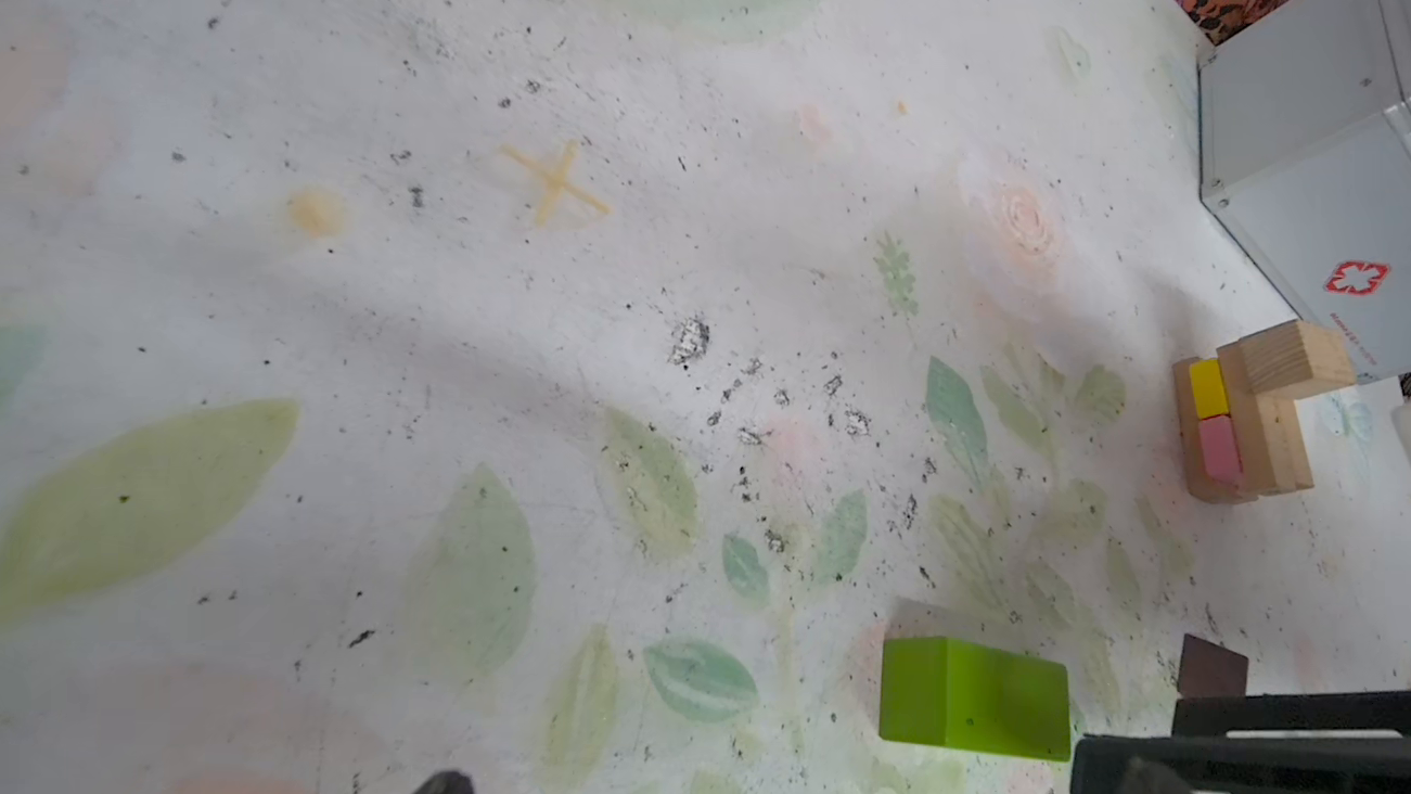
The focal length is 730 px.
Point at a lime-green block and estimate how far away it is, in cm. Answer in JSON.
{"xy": [970, 702], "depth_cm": 22.4}
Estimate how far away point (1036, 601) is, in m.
0.300
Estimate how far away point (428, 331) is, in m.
0.186
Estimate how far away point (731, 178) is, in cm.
26.1
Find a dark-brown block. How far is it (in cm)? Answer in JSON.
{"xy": [1213, 667], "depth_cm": 35.0}
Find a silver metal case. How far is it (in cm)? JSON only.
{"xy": [1399, 225], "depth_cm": 49.4}
